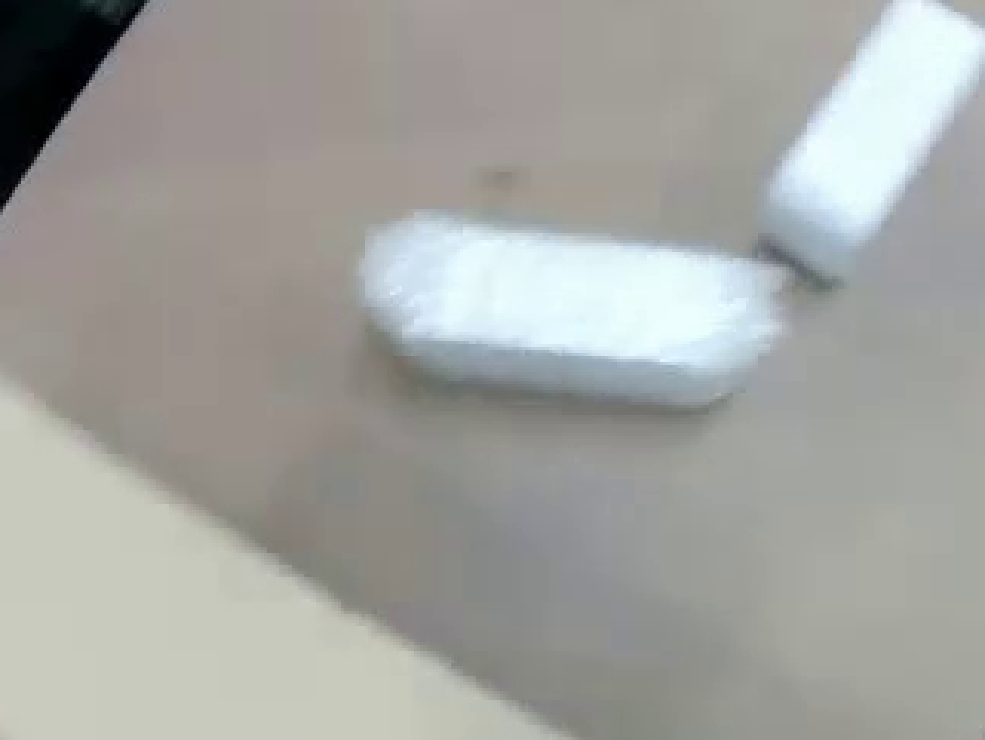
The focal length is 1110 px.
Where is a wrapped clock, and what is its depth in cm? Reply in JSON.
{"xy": [569, 314], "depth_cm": 45.0}
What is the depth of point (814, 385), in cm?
52.6
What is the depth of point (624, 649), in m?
0.503
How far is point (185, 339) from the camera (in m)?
0.526
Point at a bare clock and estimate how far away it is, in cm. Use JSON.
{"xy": [882, 136], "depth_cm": 47.2}
